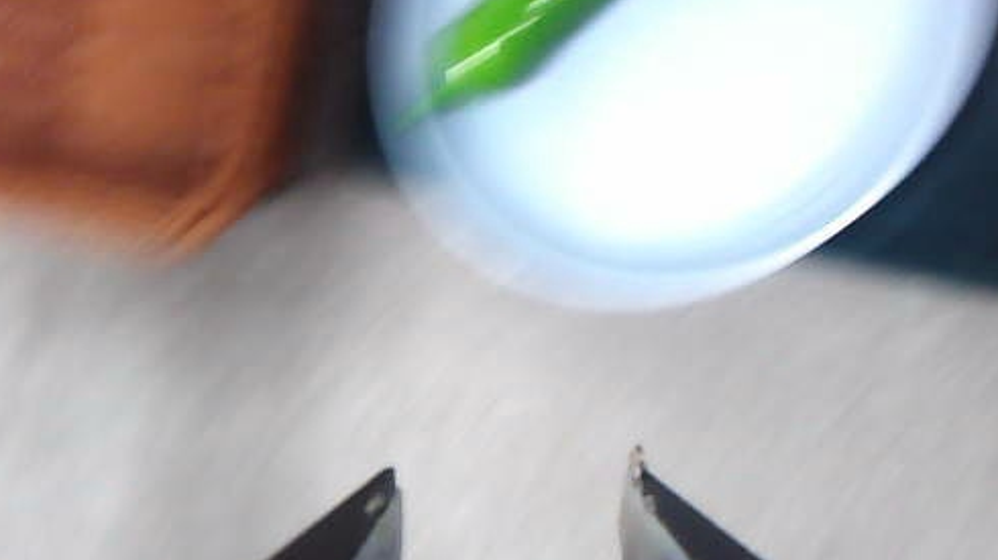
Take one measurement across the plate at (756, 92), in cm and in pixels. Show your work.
True size ≈ 22.4 cm
Opposite edges: (371, 68), (980, 68)
Size in the image = 980 − 371 = 609 px
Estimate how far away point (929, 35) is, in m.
0.278
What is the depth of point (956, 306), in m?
0.283
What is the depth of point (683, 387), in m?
0.318
